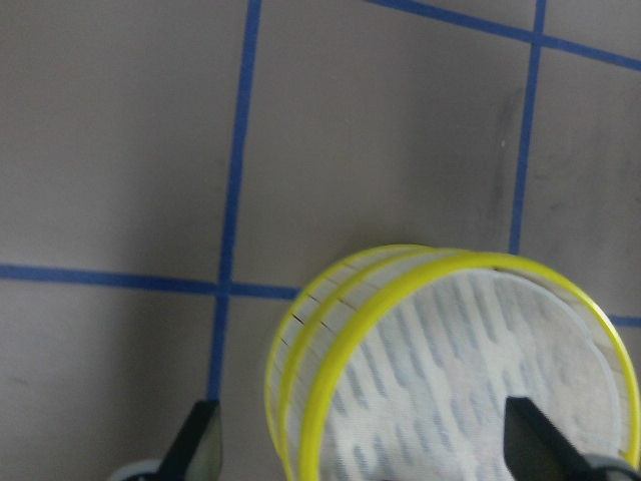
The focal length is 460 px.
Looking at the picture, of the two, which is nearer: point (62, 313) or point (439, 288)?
point (439, 288)

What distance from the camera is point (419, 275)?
0.840ft

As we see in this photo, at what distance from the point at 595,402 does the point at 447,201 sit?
0.18 metres

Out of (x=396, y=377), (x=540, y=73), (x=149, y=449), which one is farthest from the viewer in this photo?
(x=540, y=73)

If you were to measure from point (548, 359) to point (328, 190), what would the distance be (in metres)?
0.20

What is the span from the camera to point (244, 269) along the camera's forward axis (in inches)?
13.85

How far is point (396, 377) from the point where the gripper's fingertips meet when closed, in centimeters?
13.8

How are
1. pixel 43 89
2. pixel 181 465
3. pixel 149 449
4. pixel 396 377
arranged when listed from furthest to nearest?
pixel 149 449, pixel 43 89, pixel 396 377, pixel 181 465

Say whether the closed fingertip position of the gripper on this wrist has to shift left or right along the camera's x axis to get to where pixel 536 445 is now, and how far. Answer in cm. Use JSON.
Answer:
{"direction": "right", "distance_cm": 4.5}

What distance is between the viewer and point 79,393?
0.33m

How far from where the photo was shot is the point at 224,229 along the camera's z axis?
13.67 inches

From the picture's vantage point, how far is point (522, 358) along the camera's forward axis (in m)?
0.31

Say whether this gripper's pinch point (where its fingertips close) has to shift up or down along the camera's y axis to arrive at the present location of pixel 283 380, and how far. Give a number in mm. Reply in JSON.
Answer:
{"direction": "down", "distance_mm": 32}

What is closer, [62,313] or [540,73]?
[62,313]

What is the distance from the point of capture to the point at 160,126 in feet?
1.09

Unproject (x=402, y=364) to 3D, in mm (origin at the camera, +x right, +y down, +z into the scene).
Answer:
(49, 79, 292)

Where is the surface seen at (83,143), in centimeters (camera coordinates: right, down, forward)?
(-16.8, -6.7, 32.2)

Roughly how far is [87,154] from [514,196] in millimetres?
342

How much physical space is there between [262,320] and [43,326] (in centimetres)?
15.2

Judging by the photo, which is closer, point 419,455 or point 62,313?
point 419,455

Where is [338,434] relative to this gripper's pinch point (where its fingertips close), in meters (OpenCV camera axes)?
(-0.004, 0.060, 0.122)

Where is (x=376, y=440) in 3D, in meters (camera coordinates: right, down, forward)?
(0.032, 0.126, 0.290)

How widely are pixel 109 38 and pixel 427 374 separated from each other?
12.38 inches

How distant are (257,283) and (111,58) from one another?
0.19m

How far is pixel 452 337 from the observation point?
0.30 m

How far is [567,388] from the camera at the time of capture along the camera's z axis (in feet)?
1.04

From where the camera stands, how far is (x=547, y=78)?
0.41 meters
